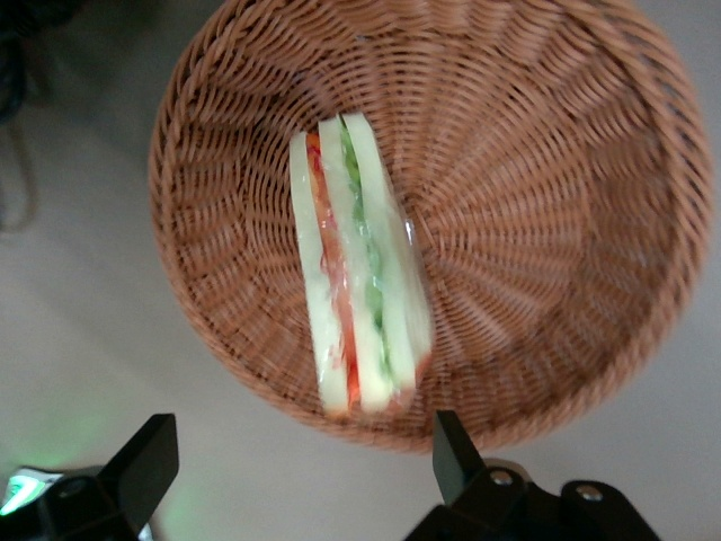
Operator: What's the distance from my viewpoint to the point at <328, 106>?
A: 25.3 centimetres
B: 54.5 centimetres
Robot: A: 25.3 centimetres
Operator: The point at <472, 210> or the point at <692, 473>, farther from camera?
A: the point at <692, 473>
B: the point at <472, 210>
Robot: A: the point at <692, 473>
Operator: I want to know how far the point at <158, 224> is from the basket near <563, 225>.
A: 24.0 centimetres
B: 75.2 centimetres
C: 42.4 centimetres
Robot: A: 24.0 centimetres
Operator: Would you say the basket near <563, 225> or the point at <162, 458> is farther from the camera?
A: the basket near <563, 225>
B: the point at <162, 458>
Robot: A: the basket near <563, 225>
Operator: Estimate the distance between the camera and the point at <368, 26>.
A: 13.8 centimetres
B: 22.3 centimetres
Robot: B: 22.3 centimetres
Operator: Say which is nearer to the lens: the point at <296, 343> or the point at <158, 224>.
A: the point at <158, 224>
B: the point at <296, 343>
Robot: A: the point at <158, 224>
